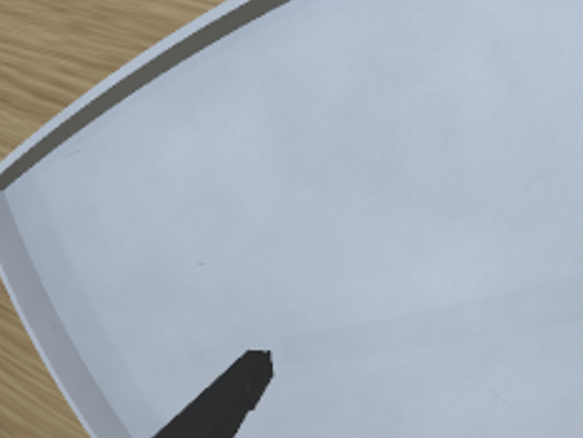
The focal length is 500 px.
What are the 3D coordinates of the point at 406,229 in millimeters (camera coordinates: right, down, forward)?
(30, 3, 128)

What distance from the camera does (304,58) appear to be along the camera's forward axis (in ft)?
0.414

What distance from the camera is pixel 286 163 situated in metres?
0.133

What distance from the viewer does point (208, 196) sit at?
141 mm

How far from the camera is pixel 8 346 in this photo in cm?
18.4

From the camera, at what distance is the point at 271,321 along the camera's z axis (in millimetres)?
144

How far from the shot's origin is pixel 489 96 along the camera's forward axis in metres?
0.115

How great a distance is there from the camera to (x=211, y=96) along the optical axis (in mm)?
135

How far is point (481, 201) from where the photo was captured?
121 mm
